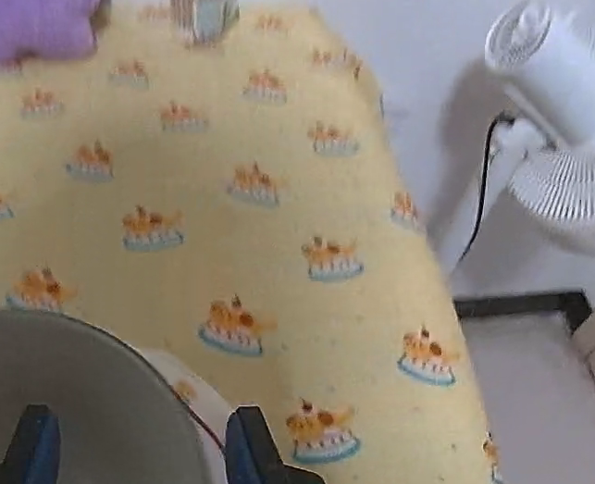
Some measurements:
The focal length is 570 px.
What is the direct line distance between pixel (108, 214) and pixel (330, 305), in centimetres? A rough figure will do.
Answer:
15cm.
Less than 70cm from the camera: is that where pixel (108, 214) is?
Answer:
Yes.
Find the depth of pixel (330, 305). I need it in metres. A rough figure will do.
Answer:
0.34m.
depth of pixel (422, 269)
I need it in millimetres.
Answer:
369mm.
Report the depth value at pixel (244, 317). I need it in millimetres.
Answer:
321mm.
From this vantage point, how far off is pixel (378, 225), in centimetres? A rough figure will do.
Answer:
39cm.
